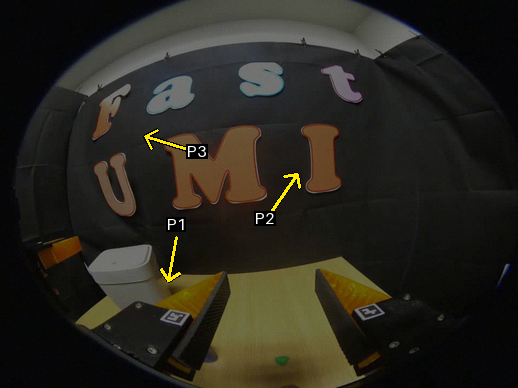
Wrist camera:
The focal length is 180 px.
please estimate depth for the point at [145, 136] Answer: around 20.6 inches
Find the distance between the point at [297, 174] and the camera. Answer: around 24.0 inches
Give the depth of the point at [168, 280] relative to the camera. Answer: around 22.3 inches
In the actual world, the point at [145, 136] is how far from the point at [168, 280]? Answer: around 26.2 inches
